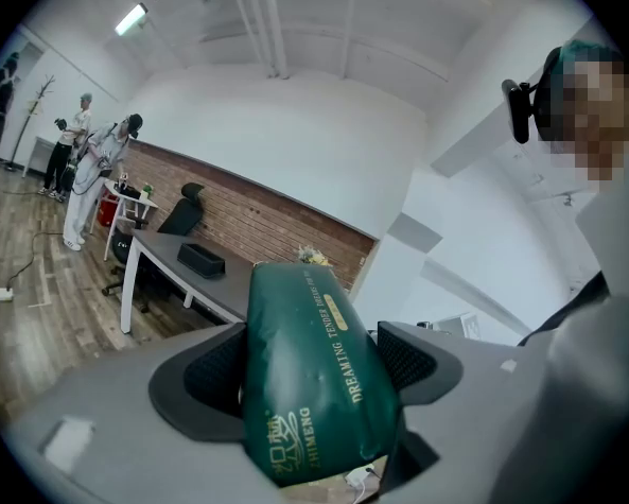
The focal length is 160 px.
From the camera, how far is point [263, 149], in centimetres? Round it. Approximately 125 centimeters.
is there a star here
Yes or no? No.
Guess how far the packet is from the lens. I need it in centimetres. Round it. Approximately 7 centimeters.
Give a pixel on a black box, and its distance along the optical axis in centimetres. [201, 260], 65 centimeters
